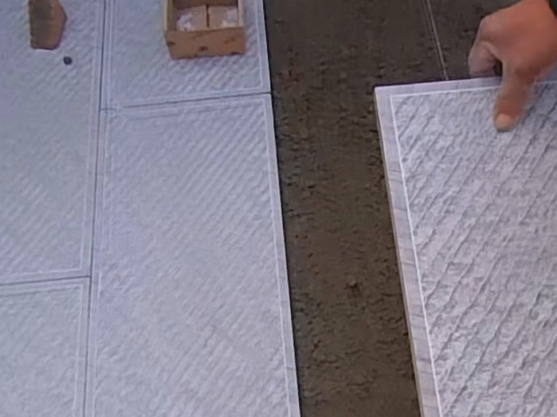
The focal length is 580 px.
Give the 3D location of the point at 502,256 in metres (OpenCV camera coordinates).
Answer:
(0.199, 0.043, 0.515)

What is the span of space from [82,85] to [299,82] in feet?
1.27

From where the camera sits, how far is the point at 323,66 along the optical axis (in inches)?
41.39

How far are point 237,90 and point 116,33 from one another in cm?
27.1

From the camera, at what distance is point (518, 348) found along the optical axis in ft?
1.60

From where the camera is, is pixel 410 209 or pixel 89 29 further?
pixel 89 29

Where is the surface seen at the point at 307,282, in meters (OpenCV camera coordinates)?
(0.044, 0.113, 0.887)

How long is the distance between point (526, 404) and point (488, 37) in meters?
0.33

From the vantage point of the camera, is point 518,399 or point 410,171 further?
point 410,171

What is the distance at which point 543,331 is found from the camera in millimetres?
492

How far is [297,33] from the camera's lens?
108.2 cm

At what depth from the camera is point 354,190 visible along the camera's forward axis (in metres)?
0.94

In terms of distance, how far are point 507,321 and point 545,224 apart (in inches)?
3.79

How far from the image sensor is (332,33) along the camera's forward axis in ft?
3.52

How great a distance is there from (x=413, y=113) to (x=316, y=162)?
1.353ft

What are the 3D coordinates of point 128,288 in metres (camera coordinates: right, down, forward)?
(-0.228, 0.122, 0.893)

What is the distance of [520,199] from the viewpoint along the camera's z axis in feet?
1.74

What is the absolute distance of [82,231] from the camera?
934 mm

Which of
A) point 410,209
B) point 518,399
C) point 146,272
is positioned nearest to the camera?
point 518,399

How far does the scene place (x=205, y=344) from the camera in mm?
849

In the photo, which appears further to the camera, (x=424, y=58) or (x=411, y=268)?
(x=424, y=58)

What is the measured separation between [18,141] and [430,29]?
0.76 m

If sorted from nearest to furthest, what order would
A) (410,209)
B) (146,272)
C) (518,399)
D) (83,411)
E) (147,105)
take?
(518,399)
(410,209)
(83,411)
(146,272)
(147,105)
